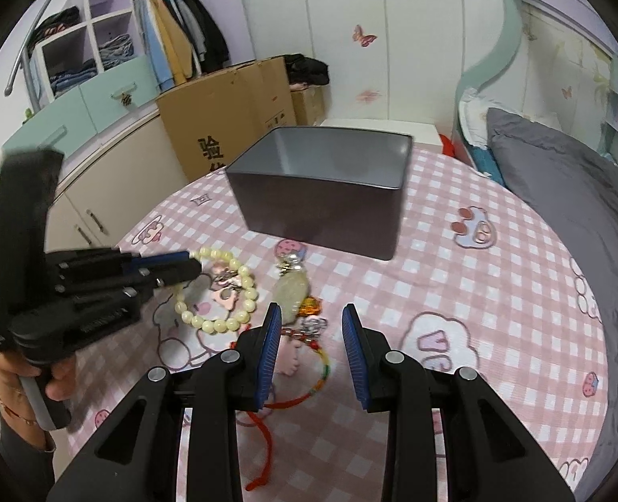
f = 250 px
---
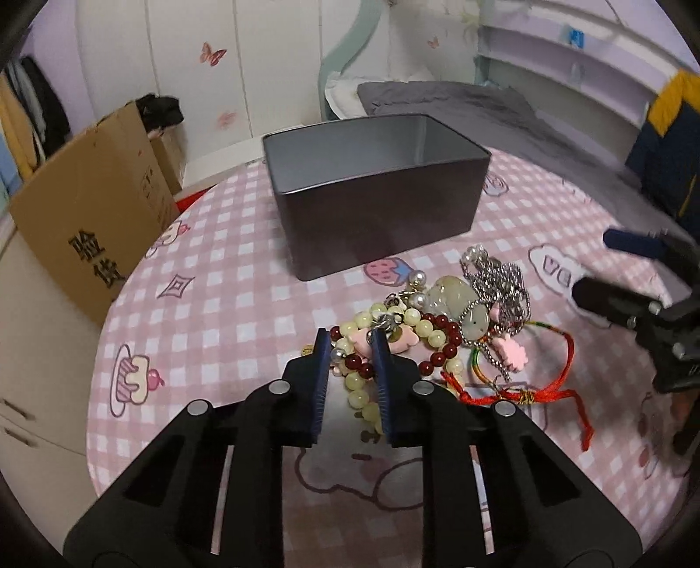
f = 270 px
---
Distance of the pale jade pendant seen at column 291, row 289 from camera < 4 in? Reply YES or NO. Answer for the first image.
NO
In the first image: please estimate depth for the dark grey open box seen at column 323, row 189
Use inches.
Roughly 6.3 in.
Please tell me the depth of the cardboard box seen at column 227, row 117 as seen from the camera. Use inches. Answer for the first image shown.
Estimated at 27.7 in.
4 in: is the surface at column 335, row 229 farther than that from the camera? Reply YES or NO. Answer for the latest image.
YES
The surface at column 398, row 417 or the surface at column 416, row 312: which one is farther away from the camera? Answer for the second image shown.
I'd go with the surface at column 416, row 312.
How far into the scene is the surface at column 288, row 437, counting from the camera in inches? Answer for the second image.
Approximately 2.5 in.
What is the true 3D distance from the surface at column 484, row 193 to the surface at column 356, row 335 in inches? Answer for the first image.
I get 9.5 in.
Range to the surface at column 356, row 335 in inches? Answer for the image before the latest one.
Its depth is about 3.7 in.
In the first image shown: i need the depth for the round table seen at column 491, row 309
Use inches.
It's roughly 5.6 in from the lens.
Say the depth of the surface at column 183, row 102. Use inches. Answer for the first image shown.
Approximately 26.9 in.
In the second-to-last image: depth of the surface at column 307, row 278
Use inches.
7.4 in or so.
